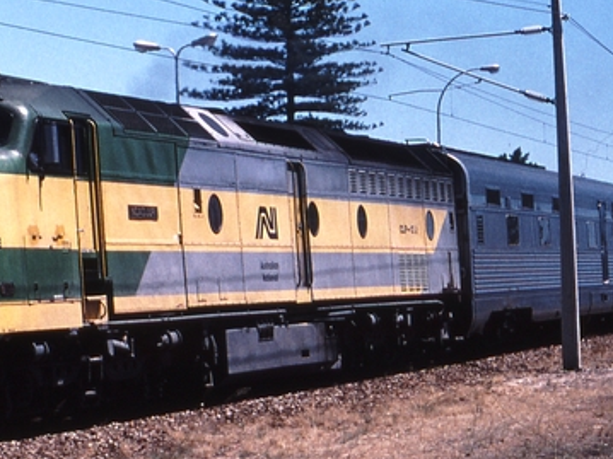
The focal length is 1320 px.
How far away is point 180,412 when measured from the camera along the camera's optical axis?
1862 cm

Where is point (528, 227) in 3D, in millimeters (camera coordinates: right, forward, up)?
(5277, 31814, 32)

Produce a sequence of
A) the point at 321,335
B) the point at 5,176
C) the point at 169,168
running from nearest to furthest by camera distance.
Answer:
1. the point at 5,176
2. the point at 169,168
3. the point at 321,335

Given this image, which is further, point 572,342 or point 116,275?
point 572,342

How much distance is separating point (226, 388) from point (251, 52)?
4009cm

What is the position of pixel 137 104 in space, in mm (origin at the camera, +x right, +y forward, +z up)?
(-2351, 18390, 1731)

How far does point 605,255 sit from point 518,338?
4298 mm

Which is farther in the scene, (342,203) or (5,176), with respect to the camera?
(342,203)

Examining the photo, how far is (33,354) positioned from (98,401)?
275 cm

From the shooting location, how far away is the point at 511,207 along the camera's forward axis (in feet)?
101

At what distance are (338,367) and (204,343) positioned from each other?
15.1ft

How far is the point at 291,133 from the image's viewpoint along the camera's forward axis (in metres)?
22.3

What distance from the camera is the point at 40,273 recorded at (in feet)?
50.3

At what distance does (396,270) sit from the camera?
81.3 feet

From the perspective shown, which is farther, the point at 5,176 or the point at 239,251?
the point at 239,251

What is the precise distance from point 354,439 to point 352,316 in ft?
24.6

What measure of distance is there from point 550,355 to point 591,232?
21.4ft

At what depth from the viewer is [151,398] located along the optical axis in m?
18.9

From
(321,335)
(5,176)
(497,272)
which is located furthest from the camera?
(497,272)

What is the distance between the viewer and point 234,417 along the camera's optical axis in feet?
59.9

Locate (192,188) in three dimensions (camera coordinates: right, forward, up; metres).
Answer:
(-1.62, 18.65, 0.58)

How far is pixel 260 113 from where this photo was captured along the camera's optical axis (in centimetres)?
5950

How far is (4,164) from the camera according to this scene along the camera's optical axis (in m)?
14.9
